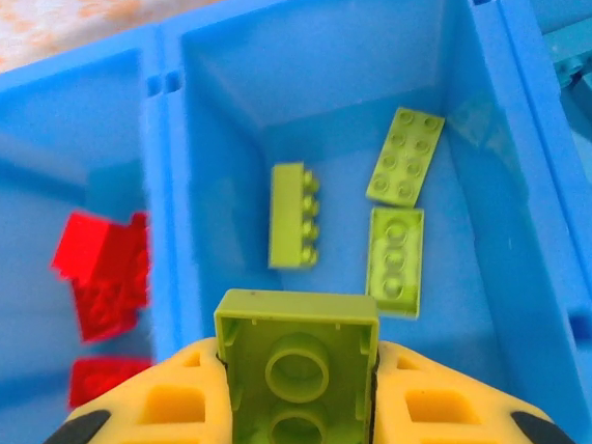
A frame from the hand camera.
the lime green lego at (296, 366) → the spot at pixel (225, 33) length: 17.4 cm
the spot at pixel (326, 87) → the spot at pixel (156, 270) length: 15.5 cm
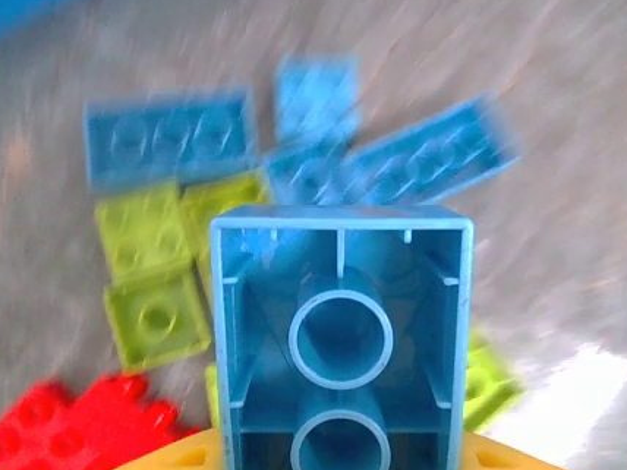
the light blue studded brick at (340, 366) → the spot at pixel (451, 2) length: 23.8 cm
the spot at pixel (399, 275) → the spot at pixel (18, 422) length: 18.3 cm
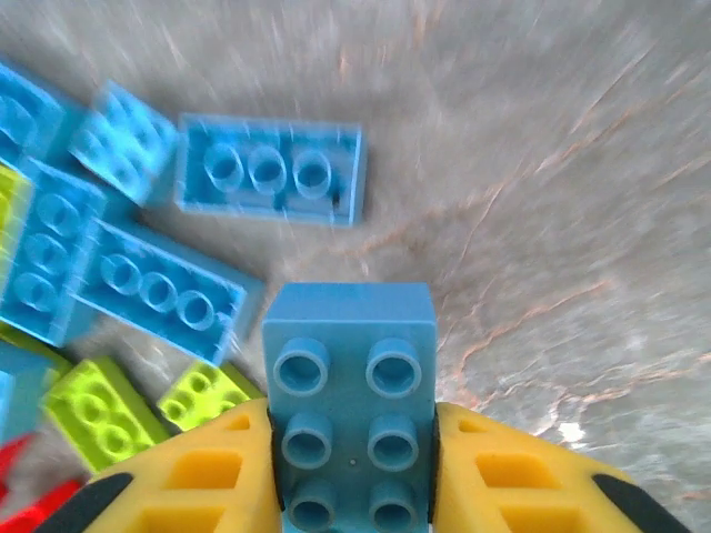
the spot at pixel (374, 493) → the spot at pixel (222, 448) length: 3.0 cm
the spot at pixel (414, 149) → the light blue lego at (350, 411) length: 11.1 cm
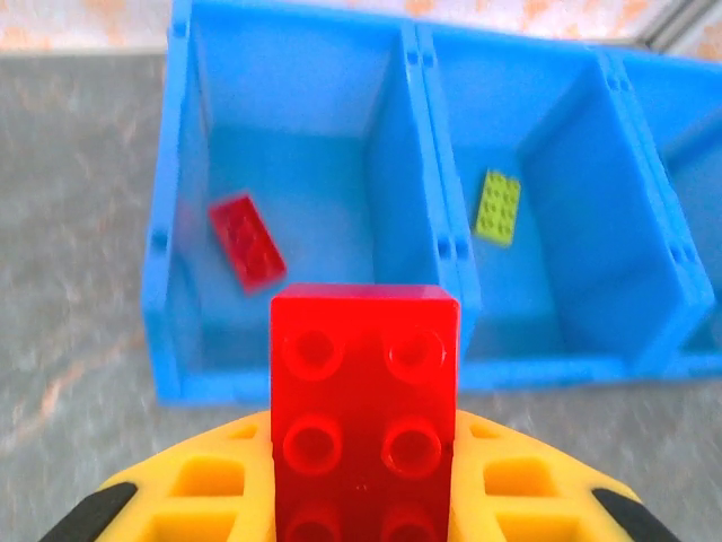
the red brick at (363, 418) → the blue tray at (167, 260) length: 16.1 cm
the spot at pixel (63, 418) → the spot at pixel (670, 280) length: 37.5 cm
